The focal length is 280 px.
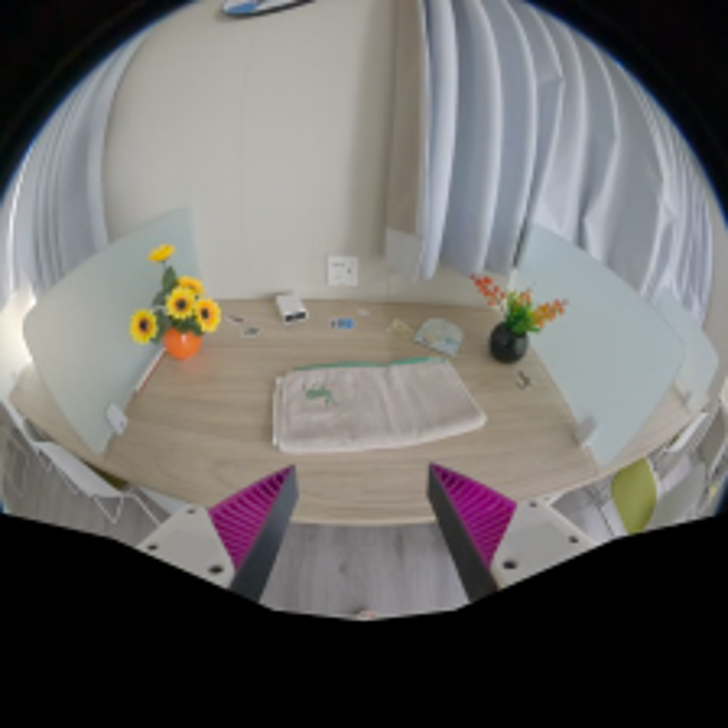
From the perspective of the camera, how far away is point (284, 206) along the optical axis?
2.084 feet

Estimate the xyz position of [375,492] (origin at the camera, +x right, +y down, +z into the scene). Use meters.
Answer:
(0.016, 0.193, 0.395)

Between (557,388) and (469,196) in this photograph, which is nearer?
(469,196)

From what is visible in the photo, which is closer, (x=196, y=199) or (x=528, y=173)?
(x=528, y=173)

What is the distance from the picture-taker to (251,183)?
1.907ft

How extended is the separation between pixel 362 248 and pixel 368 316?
7.43 inches

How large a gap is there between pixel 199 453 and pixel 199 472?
0.129ft

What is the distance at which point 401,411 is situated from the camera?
0.50m

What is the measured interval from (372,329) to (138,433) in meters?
0.60

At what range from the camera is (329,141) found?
528 millimetres

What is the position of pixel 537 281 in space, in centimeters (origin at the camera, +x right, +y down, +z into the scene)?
(46.5, -22.0, 63.8)

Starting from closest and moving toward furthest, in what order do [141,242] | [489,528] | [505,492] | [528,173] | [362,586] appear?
[489,528], [505,492], [141,242], [528,173], [362,586]

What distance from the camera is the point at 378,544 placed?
1051mm

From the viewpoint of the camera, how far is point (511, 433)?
48.8 cm

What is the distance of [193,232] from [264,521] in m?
0.83

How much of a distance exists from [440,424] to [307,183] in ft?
2.07

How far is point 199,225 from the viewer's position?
2.082 feet

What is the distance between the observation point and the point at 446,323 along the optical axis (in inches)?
30.08

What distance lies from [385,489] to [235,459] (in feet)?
0.80

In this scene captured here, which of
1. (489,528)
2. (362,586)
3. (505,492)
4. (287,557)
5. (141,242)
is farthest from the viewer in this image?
(287,557)

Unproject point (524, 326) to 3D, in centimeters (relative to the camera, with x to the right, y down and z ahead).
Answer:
(37.2, -8.5, 58.3)

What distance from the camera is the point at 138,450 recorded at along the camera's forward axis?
380 millimetres
